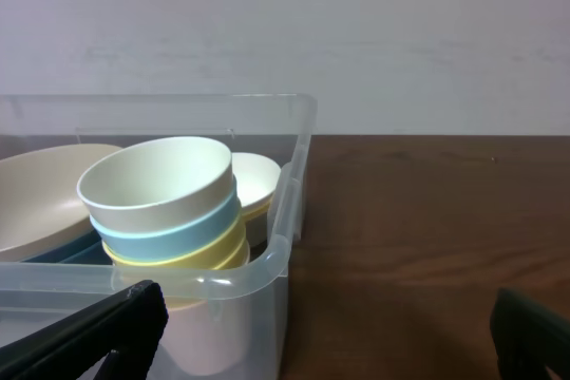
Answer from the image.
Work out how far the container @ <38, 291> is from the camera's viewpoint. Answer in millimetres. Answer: Close to 139 millimetres.
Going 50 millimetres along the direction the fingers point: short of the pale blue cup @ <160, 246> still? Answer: yes
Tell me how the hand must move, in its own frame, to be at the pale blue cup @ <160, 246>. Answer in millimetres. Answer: The gripper should go 77 millimetres to the left, 21 millimetres down and 64 millimetres forward.
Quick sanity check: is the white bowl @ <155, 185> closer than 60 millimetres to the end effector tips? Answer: no
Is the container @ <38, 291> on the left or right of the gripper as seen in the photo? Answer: Pretty sure it's left.
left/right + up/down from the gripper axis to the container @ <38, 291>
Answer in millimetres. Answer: To line the gripper up with the container @ <38, 291> in its own frame, it should move 117 millimetres to the left and 25 millimetres down.
